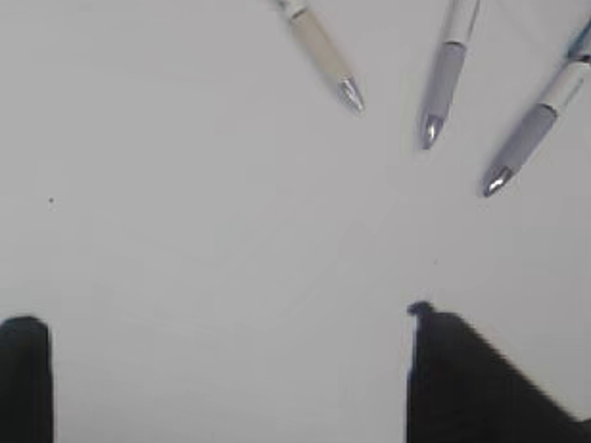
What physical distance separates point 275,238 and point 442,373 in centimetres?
32.7

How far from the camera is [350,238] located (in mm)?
443

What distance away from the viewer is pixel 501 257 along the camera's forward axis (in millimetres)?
463

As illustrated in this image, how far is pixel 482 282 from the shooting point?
459 millimetres

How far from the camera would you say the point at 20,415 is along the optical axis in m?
0.101

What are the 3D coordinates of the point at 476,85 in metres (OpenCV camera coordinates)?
(0.090, -0.068, 0.474)

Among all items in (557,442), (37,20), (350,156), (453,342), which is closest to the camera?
(557,442)

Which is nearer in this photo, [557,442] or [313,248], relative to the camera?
[557,442]

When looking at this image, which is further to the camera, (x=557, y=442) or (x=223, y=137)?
(x=223, y=137)

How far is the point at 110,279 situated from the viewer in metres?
0.410

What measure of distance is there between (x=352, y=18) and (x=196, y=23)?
3.08 inches

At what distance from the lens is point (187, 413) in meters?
0.411

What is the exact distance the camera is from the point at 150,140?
42.4 centimetres

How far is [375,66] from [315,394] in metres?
0.158

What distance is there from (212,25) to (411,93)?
0.338 feet

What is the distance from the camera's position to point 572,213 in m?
0.478

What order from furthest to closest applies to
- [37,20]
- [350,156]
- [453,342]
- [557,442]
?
[350,156] → [37,20] → [453,342] → [557,442]

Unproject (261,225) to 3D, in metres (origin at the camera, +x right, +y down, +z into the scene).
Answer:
(-0.015, 0.002, 0.433)

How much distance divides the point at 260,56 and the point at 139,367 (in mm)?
154

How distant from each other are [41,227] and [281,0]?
0.155m

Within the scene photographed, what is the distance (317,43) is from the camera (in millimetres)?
445

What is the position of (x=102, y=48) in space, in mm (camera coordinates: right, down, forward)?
(-89, -79, 424)
